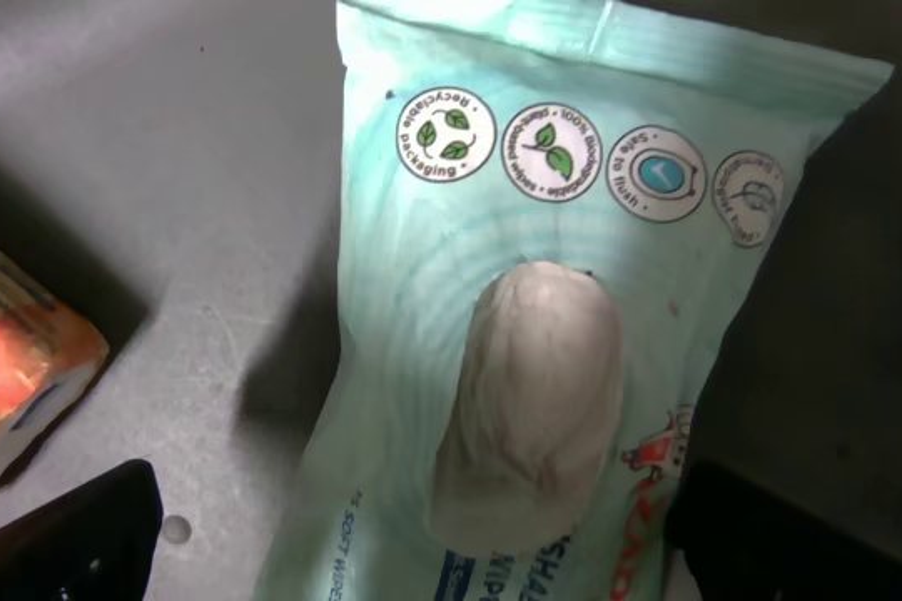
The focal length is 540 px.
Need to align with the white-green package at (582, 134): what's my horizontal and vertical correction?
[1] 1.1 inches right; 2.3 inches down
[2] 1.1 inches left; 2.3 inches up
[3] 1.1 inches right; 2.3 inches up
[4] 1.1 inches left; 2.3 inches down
3
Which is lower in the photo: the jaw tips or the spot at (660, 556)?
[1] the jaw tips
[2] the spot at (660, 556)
2
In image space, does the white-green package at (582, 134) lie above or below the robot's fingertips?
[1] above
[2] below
1
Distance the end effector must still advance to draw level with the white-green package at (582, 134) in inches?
0.6 inches
